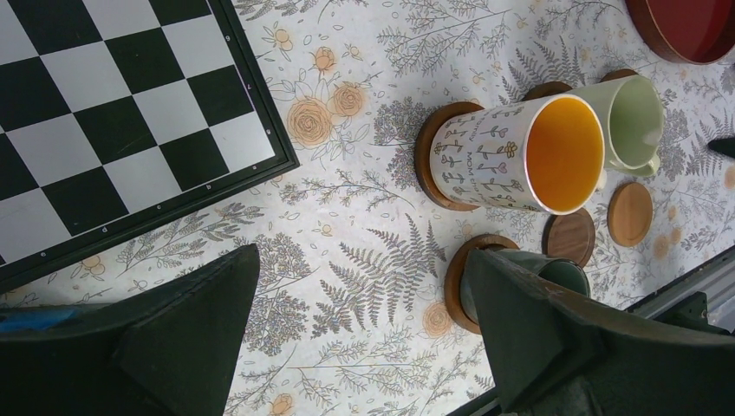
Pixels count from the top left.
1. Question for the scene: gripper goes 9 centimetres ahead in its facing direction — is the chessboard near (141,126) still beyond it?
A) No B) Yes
B
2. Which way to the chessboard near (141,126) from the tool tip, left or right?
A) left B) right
A
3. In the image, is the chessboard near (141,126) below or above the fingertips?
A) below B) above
B
